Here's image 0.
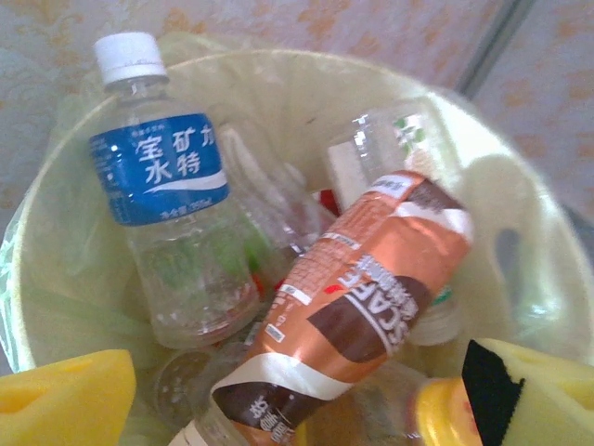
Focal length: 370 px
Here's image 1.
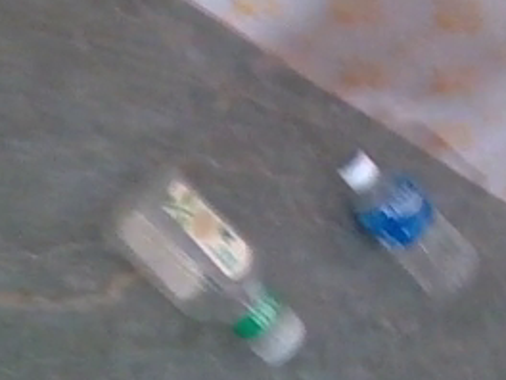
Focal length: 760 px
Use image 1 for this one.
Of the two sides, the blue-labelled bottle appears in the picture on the right.
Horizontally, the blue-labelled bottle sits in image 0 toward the left.
